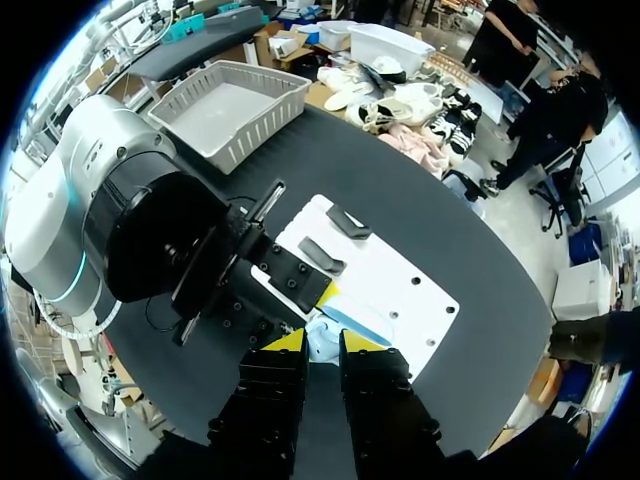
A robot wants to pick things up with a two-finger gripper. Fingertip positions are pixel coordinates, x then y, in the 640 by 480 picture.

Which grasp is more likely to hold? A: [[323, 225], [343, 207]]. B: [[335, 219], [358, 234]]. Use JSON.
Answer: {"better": "A", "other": "too_narrow"}

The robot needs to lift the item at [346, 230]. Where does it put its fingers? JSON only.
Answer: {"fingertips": [[337, 238], [355, 217]]}

